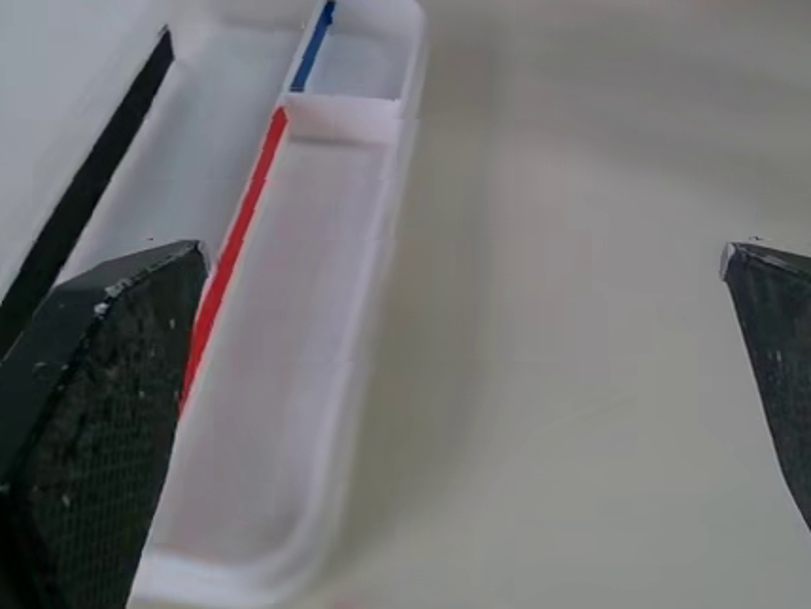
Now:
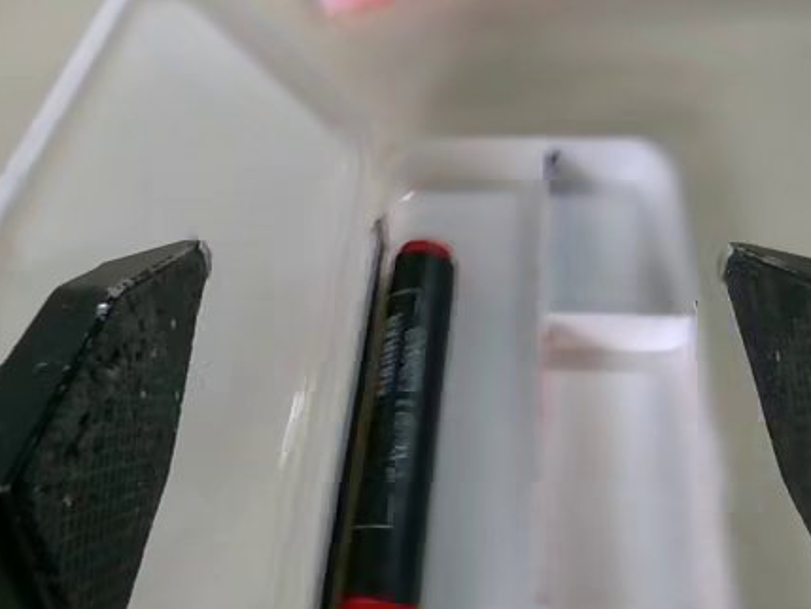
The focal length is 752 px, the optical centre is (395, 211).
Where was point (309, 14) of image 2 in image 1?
out of view
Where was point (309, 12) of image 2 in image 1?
out of view
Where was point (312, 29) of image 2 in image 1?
out of view
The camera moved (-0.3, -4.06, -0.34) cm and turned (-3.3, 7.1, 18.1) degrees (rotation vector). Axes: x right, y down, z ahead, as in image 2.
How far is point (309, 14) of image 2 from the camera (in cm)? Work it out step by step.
In image 1: out of view, so can't triangulate
Estimated depth ≈ 30.2 cm
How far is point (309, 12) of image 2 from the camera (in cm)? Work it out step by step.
In image 1: out of view, so can't triangulate
Estimated depth ≈ 30.3 cm
